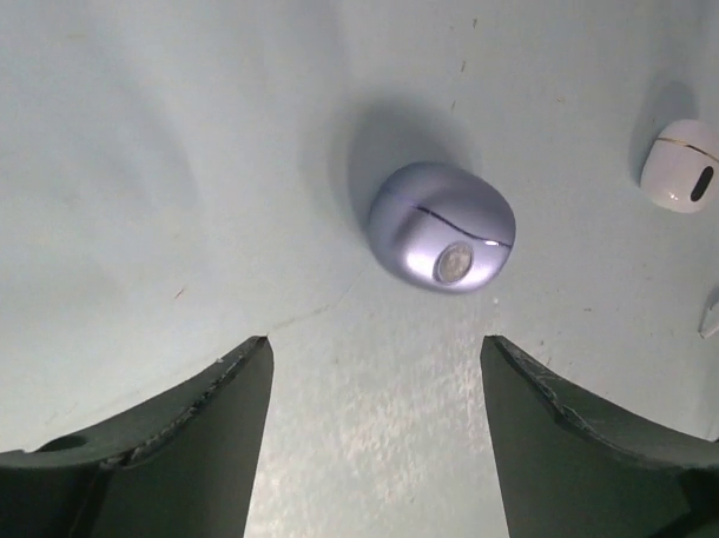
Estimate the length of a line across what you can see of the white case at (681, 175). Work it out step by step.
True size ≈ 4.5 cm
Edge pixels: (668, 209), (703, 122)
Apparent size = √((703 − 668)² + (209 − 122)²) = 94 px
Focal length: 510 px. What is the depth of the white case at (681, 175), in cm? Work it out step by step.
Distance = focal length × true size ÷ apparent size = 510 × 4.5 ÷ 94 = 24.4 cm
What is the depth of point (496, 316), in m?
0.256
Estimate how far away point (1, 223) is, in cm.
13.7
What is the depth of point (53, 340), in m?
0.155
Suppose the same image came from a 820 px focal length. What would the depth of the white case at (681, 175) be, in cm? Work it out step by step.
Distance = focal length × true size ÷ apparent size = 820 × 4.5 ÷ 94 = 39.3 cm
